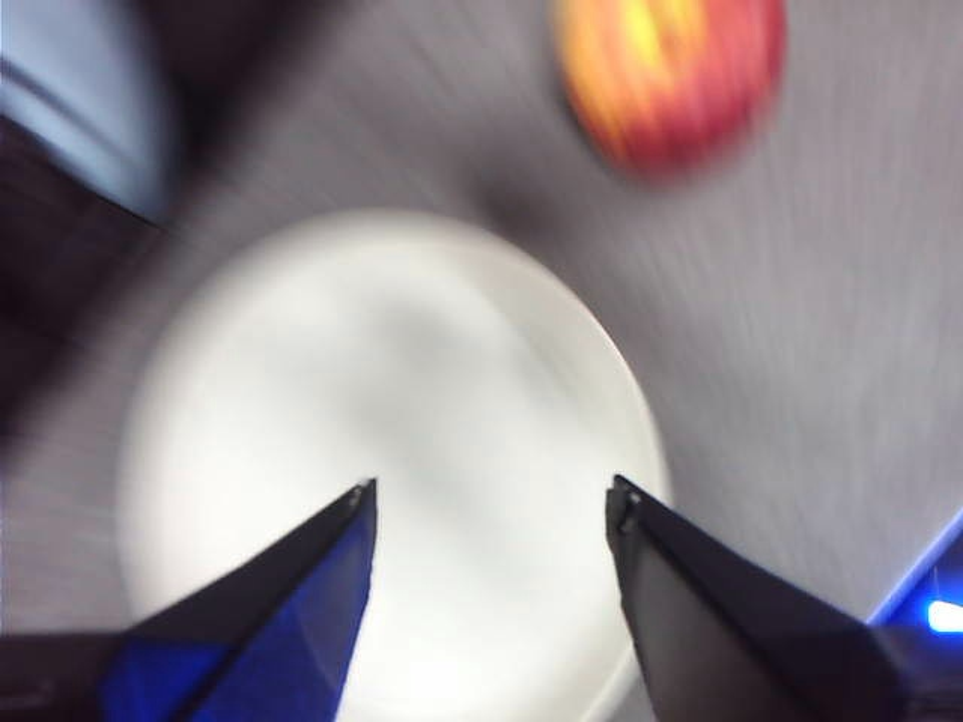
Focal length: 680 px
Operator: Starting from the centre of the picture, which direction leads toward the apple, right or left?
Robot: right
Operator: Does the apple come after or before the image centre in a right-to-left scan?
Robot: before
